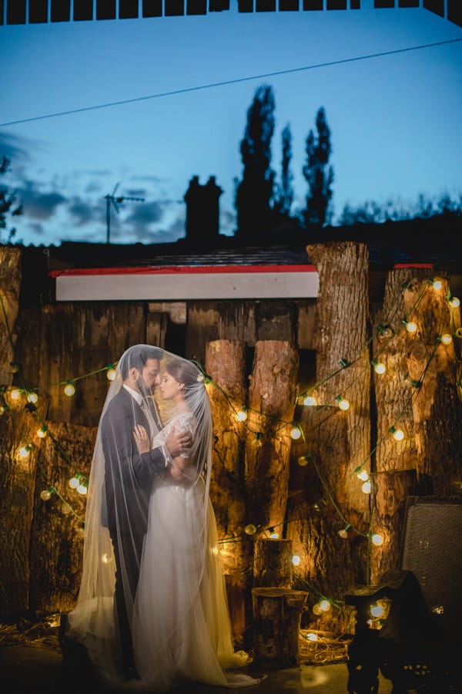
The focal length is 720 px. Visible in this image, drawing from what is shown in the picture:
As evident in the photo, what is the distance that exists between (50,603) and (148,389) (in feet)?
6.85

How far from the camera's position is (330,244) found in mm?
5574

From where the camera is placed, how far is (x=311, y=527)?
5180mm

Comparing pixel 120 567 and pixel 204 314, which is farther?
pixel 204 314

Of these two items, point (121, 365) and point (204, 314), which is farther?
point (204, 314)

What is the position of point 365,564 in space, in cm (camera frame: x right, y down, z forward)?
(96, 156, 517)

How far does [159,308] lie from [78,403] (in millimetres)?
1030

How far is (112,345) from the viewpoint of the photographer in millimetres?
5941

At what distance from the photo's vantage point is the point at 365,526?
5230mm

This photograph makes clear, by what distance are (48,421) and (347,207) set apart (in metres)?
17.7

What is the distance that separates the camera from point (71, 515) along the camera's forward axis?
17.6 ft

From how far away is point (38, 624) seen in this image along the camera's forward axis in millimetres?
5238

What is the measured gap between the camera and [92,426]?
586cm

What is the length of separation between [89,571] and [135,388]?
1123 millimetres

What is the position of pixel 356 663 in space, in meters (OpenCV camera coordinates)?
(0.64, 1.61, 3.67)

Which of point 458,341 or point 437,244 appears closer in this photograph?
point 458,341

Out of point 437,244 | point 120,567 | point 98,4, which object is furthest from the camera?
point 437,244

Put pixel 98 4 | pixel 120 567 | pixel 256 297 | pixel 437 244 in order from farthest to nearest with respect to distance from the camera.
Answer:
pixel 437 244, pixel 256 297, pixel 98 4, pixel 120 567

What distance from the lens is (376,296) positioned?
19.3 feet

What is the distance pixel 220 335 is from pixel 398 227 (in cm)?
326

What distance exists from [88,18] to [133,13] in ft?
1.04

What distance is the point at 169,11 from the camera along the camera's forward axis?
4906 mm

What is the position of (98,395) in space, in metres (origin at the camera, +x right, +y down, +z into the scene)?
(-1.08, 0.40, 5.90)
